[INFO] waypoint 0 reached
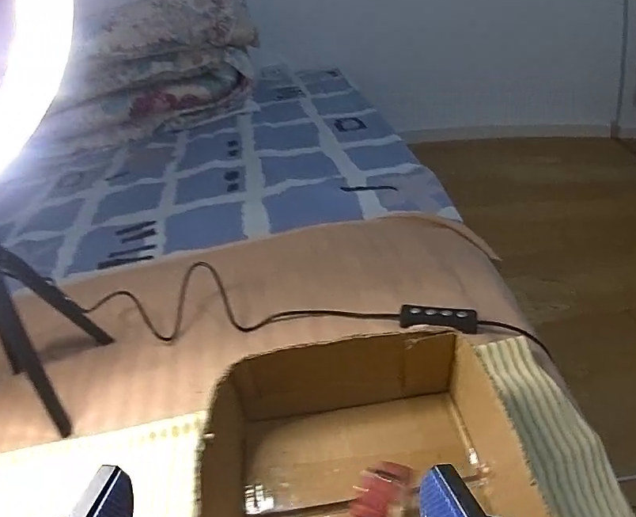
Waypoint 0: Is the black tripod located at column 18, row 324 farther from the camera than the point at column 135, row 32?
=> No
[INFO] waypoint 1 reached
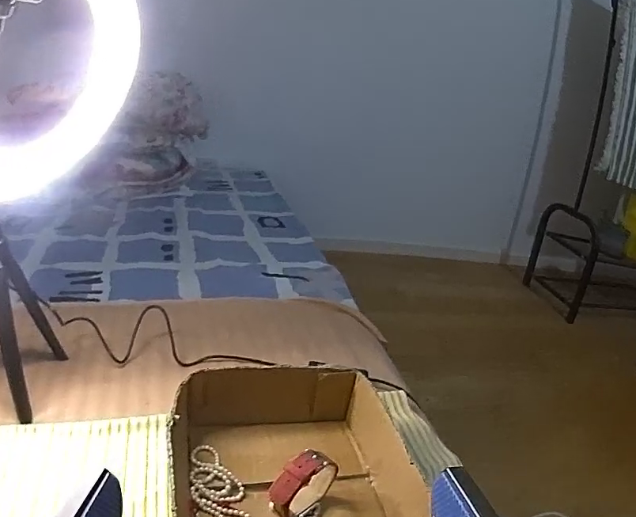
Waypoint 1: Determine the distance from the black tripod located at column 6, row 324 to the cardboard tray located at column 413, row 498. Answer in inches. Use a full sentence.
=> The distance separating the black tripod located at column 6, row 324 and the cardboard tray located at column 413, row 498 is roughly 15.7 inches.
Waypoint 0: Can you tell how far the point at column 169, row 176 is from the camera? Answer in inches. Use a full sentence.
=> The distance between the lens and the point at column 169, row 176 is 33.0 inches.
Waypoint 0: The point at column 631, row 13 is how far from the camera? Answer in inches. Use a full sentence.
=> Measured from the camera, the point at column 631, row 13 is 56.1 inches away.
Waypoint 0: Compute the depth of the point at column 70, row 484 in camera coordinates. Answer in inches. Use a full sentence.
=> The distance between the lens and the point at column 70, row 484 is 12.0 inches.
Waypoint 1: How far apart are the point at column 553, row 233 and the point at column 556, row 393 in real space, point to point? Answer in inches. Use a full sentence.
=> The segment joining the point at column 553, row 233 and the point at column 556, row 393 has a length of 32.9 inches.
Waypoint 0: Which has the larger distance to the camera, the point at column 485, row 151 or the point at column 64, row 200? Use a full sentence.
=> Of the point at column 485, row 151 and the point at column 64, row 200, the camera is farther from the point at column 485, row 151.
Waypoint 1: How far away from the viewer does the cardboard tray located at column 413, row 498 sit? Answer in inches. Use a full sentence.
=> The estimated depth of the cardboard tray located at column 413, row 498 from the camera is 12.8 inches.
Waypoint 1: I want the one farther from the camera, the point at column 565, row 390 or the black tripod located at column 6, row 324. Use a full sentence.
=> Of the point at column 565, row 390 and the black tripod located at column 6, row 324, the more distant from the viewpoint is the point at column 565, row 390.
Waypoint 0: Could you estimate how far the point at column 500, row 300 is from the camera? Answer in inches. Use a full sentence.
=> Along the camera's viewing axis, the point at column 500, row 300 is 17.7 inches out.
